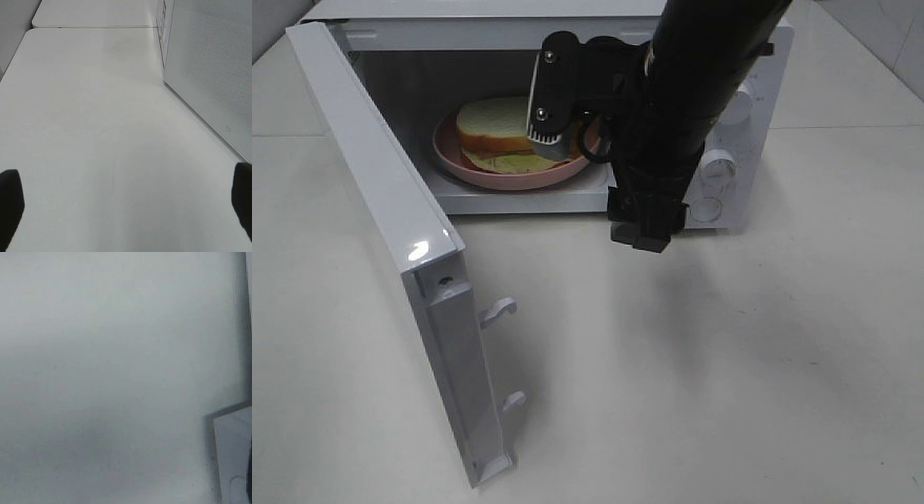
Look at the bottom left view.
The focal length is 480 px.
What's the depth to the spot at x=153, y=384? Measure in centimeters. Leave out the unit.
31
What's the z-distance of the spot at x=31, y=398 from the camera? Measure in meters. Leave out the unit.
0.28
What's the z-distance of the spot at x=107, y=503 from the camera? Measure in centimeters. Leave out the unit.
31
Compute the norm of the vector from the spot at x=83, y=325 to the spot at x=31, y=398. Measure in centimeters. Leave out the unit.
5
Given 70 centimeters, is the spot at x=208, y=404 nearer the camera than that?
Yes
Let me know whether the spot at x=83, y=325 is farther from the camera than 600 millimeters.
No
